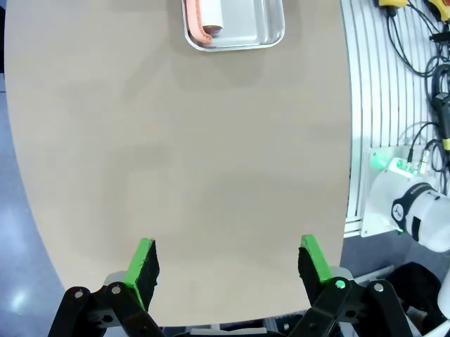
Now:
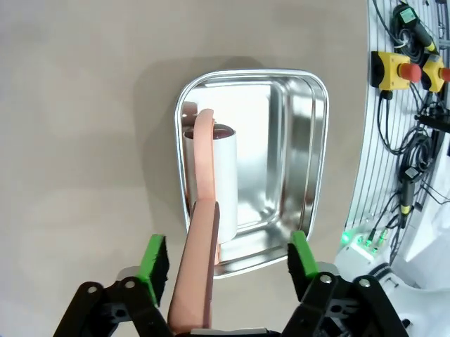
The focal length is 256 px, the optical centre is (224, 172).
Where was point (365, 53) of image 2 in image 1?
out of view
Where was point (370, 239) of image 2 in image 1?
[410, 161]
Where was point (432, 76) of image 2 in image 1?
[438, 4]
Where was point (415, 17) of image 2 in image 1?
out of view
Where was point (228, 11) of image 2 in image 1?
out of view
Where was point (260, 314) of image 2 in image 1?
[272, 173]
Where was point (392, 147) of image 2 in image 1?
[416, 69]
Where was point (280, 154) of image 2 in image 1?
out of view
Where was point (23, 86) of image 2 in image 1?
out of view
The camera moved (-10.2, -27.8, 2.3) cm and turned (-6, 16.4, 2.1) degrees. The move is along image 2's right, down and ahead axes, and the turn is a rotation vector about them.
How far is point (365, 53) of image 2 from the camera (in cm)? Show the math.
In image 1: out of view, so can't triangulate
Depth by eye ≈ 25.6 cm
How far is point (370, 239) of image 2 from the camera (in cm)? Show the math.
In image 1: (410, 161)
Lens distortion: too large to triangulate
Depth by eye ≈ 58.9 cm
